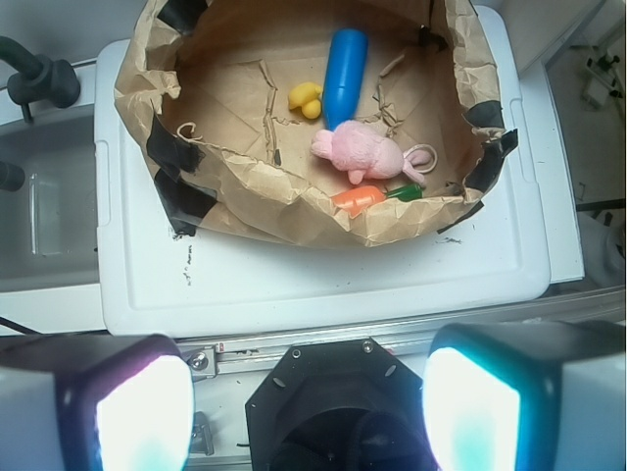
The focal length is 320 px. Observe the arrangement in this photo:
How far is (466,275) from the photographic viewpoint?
296mm

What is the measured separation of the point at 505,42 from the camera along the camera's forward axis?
309mm

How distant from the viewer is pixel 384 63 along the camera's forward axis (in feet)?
0.979

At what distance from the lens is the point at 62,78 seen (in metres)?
0.301

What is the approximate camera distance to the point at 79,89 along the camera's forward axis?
32.2cm

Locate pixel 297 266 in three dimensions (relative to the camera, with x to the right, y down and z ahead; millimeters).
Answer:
(-1, 24, 299)

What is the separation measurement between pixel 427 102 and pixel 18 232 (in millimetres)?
446

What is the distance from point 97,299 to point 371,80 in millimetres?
344

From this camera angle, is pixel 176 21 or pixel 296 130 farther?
pixel 296 130

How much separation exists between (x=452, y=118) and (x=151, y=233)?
296 mm

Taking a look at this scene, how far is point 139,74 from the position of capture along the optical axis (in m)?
0.202

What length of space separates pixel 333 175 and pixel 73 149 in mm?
278

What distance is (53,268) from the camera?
1.069ft

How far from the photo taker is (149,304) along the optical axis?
0.300 meters

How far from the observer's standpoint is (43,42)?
11.58 inches

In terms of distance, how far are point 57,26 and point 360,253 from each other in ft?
1.200

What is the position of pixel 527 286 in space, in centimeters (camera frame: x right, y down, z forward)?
(21.7, 4.3, 29.4)

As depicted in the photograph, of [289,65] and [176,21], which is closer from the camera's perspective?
[176,21]

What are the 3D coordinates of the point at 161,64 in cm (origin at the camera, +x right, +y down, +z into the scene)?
(-9.4, -12.1, 21.6)

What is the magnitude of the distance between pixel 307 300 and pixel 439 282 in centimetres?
12.4
